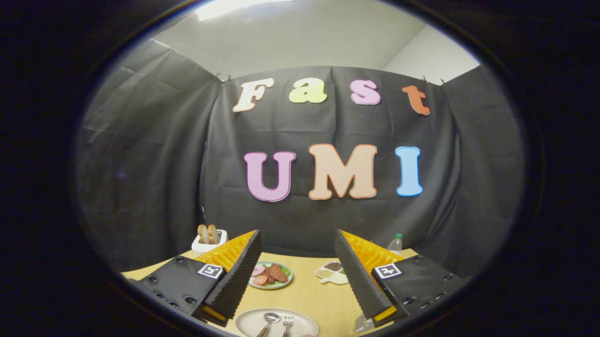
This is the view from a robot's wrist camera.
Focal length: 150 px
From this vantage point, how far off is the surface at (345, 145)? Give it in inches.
31.6 in from the camera.

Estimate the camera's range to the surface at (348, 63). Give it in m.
Around 1.039 m.

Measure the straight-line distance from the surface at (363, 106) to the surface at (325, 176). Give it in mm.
Estimated: 550 mm.

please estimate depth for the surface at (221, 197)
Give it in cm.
The camera is 86.6 cm from the surface at (221, 197).

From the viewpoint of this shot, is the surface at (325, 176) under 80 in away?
Yes.

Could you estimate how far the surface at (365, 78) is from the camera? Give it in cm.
The depth is 82.4 cm.

